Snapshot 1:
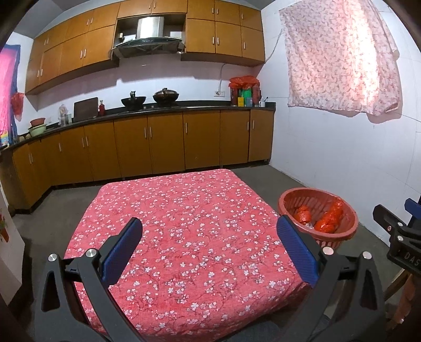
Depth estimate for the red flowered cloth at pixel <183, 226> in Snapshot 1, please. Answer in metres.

about 0.36 metres

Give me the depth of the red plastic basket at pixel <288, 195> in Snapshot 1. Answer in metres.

about 0.50 metres

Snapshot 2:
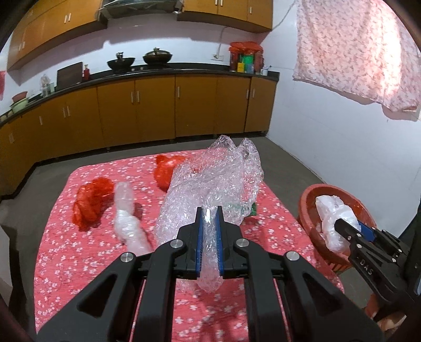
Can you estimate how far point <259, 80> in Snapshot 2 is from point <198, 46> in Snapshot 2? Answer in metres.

about 0.88 metres

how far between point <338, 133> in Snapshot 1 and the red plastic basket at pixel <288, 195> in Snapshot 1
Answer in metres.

about 1.11 metres

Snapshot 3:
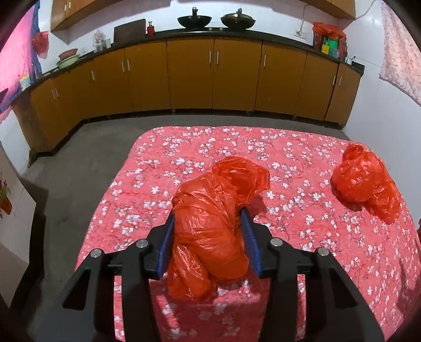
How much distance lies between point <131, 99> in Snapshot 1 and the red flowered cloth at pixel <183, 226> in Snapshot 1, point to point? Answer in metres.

about 1.69 metres

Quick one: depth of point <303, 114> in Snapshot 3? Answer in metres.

about 1.35 metres

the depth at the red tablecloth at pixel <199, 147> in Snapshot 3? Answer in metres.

about 0.24 metres

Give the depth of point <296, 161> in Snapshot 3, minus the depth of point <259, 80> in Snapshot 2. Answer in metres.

-1.31 metres

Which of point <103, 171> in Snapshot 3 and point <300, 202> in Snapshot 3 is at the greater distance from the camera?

point <103, 171> in Snapshot 3

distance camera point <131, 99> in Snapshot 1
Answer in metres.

about 1.52 metres

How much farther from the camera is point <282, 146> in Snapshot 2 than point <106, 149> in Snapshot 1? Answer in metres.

0.28 metres

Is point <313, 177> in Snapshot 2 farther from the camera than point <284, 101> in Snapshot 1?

no

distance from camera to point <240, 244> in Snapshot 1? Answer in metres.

about 0.30 metres

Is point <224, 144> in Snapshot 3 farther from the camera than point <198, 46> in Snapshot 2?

no

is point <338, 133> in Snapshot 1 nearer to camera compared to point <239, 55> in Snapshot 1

yes

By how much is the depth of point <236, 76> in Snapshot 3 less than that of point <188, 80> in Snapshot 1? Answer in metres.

0.82 metres

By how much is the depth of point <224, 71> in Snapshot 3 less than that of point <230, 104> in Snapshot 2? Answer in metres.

0.48 metres

